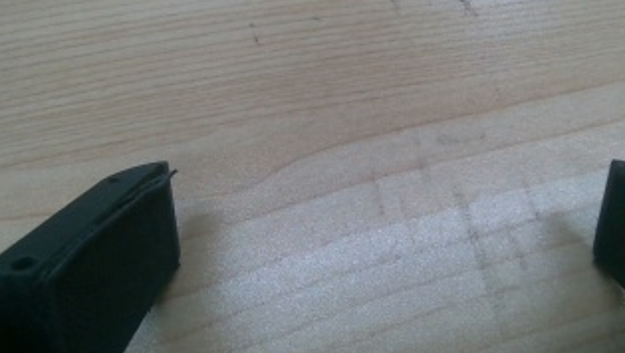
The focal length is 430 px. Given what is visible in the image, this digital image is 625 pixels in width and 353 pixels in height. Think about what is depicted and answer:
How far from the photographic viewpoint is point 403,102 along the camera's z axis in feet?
0.383

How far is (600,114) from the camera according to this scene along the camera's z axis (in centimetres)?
11.1

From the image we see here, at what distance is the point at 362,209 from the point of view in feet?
0.350

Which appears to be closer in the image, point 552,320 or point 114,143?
point 552,320

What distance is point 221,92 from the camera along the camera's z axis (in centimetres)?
12.2

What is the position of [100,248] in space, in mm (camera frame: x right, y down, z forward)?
(-31, 10, 65)

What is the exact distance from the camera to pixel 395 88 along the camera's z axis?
11.8cm

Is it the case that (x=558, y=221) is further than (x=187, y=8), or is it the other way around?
(x=187, y=8)

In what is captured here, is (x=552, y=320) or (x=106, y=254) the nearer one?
(x=106, y=254)

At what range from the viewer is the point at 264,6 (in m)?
0.132

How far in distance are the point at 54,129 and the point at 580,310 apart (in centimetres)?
14.0

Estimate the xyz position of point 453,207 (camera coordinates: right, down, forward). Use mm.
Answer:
(35, 8, 105)

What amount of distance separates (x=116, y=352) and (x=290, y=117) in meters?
0.068

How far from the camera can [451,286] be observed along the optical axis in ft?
0.324

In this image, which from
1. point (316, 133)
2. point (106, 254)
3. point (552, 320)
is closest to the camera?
point (106, 254)

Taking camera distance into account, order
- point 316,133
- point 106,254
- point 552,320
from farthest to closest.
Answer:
point 316,133
point 552,320
point 106,254

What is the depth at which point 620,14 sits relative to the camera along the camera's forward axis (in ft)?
0.402

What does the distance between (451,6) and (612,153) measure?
0.062 metres

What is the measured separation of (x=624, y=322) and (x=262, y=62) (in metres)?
0.111

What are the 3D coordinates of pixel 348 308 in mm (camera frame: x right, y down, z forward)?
(8, 30, 99)

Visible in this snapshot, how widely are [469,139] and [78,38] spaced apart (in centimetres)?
11.8

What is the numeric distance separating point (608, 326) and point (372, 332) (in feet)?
0.173

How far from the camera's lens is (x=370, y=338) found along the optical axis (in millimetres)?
96
